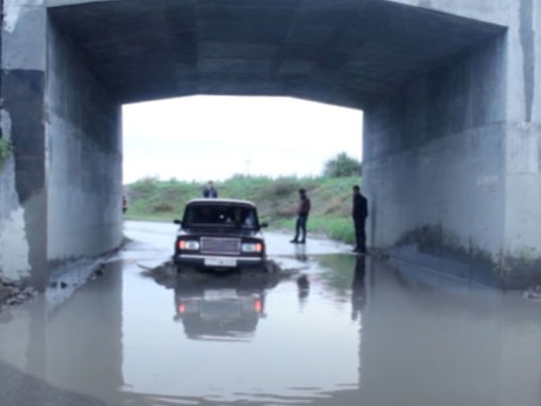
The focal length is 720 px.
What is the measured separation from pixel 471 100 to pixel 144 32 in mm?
6726

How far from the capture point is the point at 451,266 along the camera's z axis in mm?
15526

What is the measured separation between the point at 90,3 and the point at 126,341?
6.37m

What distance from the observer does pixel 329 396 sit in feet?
21.0

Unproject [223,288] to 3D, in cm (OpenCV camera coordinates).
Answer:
(-85, 157, 1326)

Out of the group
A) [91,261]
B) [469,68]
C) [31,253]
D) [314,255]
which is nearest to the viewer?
[31,253]

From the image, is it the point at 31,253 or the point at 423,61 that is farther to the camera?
the point at 423,61

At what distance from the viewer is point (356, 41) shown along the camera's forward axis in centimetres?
1534

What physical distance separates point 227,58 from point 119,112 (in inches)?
276

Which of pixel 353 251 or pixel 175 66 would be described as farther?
pixel 353 251

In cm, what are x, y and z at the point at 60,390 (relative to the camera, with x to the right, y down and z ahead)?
(-187, 167, 646)

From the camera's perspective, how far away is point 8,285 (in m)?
11.8

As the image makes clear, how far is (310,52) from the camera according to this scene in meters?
17.0

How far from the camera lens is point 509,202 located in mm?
12841

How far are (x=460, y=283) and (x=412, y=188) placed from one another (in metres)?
4.79

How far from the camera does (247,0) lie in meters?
12.9

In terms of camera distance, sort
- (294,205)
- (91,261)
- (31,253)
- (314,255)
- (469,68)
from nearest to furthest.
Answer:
(31,253)
(469,68)
(91,261)
(314,255)
(294,205)

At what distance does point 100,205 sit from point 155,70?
13.2 feet

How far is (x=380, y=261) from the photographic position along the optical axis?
791 inches

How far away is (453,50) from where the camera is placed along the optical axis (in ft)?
49.3

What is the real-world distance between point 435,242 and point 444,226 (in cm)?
70

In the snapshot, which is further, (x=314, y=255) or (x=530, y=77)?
(x=314, y=255)

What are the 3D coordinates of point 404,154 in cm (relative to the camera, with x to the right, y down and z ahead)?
(363, -131, 1963)
